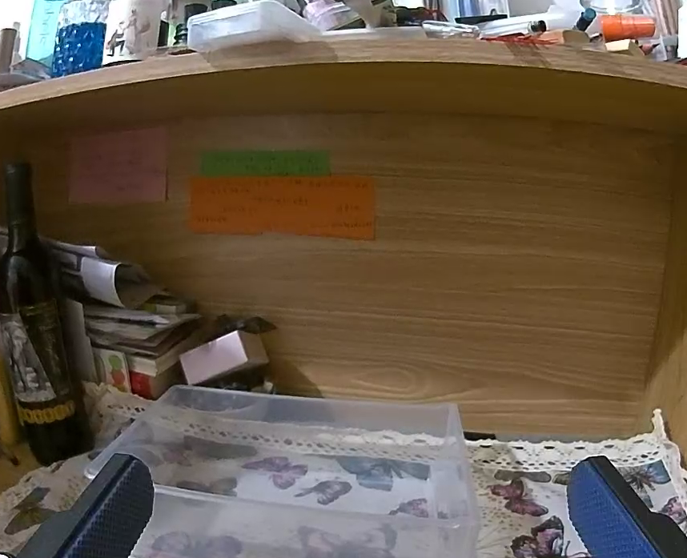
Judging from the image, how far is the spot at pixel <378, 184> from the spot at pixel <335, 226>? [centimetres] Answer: 6.2cm.
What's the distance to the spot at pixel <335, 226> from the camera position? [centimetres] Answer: 51.0cm.
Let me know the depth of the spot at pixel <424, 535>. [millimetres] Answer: 255mm.
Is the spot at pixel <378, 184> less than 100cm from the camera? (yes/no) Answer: Yes.
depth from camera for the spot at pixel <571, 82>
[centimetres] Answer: 27.5cm.
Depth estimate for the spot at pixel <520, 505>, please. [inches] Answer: 14.2in.
